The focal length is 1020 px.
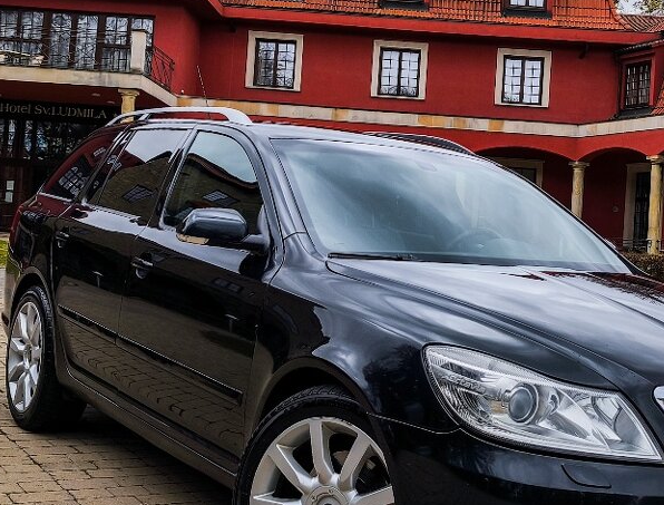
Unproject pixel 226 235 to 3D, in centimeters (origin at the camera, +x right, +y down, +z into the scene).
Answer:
(-38, -6, 378)

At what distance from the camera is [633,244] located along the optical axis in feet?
102

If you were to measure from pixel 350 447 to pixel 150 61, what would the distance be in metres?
26.9

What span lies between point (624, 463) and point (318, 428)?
0.97 m

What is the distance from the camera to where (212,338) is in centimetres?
388

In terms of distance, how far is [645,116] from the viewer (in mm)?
29088

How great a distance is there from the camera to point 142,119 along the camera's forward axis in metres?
5.62

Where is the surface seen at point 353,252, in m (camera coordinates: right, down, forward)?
(0.08, 0.00, 3.69)

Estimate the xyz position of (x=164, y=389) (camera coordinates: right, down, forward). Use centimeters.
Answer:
(-67, 56, 426)

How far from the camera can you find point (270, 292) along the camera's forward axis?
3.60 m

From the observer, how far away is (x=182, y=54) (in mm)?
30673

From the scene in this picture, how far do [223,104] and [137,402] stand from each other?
27140 millimetres

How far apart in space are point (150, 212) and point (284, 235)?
1.22m

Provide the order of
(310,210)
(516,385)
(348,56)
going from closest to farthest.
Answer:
(516,385)
(310,210)
(348,56)

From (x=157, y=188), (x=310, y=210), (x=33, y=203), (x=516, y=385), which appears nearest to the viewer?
(x=516, y=385)

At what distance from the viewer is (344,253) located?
12.0 ft

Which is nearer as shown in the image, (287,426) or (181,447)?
(287,426)

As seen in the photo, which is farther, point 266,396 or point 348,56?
point 348,56

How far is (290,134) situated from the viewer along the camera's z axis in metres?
4.43

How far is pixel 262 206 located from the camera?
4.02m

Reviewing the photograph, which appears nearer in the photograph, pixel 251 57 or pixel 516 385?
pixel 516 385

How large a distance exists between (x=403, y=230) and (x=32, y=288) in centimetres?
280

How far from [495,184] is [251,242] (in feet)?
4.45
